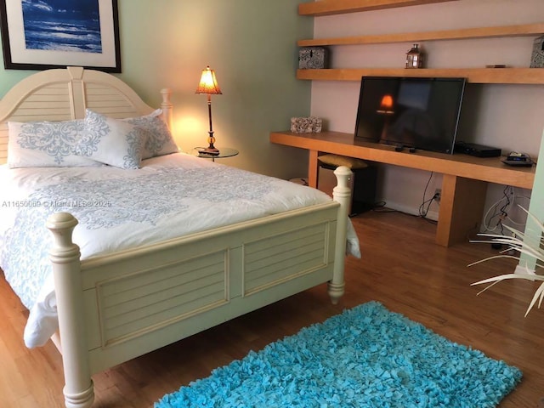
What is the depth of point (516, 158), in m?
3.26
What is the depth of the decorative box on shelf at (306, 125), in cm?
491.0
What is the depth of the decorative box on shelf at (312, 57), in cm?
478.5
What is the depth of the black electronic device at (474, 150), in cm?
356.1
